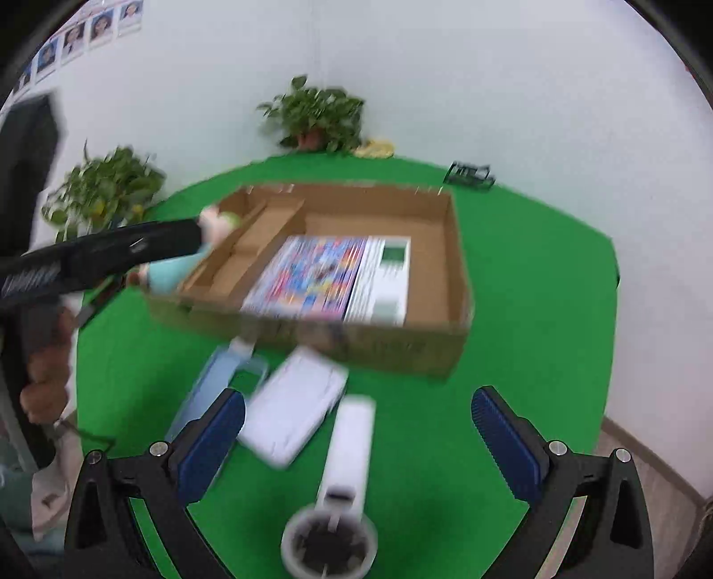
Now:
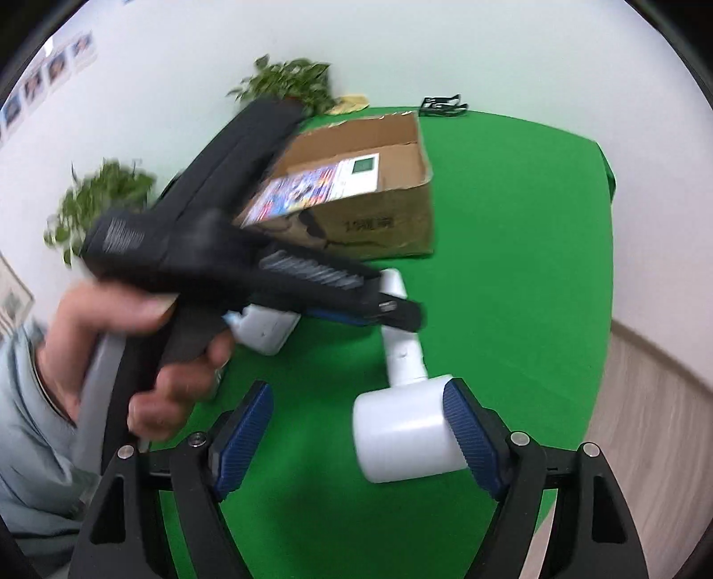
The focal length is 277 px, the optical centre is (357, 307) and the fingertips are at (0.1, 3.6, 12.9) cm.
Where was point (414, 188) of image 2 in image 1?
[454, 335]
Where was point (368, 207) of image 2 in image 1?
[401, 336]
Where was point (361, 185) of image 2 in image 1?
[389, 289]
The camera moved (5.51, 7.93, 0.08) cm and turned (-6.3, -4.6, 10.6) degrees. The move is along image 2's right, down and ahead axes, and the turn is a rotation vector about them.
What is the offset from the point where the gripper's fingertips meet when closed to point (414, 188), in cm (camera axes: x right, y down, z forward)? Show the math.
In image 1: (454, 335)
Lens distortion: too large to triangulate
Estimated depth: about 22.1 cm
Right of the camera: about 4.9 cm
Down from the camera: about -10.3 cm
From the fingertips = (right, down, depth) - fingertips = (4.9, -10.3, 22.1) - (0.1, 3.6, 12.9) = (4.8, -13.9, 9.2) cm
Would the fingertips close on that exact spot? no
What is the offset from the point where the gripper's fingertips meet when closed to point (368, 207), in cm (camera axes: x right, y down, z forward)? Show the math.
In image 1: (401, 336)
Lens distortion: small
Corrected for the turn = (401, 336) rotated by (6.3, 4.6, -10.6) degrees = (426, 295)
Shift in y = 295 - 207 = 88 px
Pixels from centre = 295 - 307 = -12 px
Depth = (focal length * move down - pixels from centre * move ahead) / shift = (277 * 7.93 - (-12) * 0.08) / 88 = (2196.61 - (-0.96)) / 88 = 2197.57 / 88 = 25.0 cm
Right of the camera: about 1.1 cm
Down from the camera: about -9.4 cm
From the fingertips = (right, down, depth) - fingertips = (1.1, -9.4, 25.0) - (0.1, 3.6, 12.9) = (1.0, -13.0, 12.1) cm
Would the fingertips close on that exact spot? no
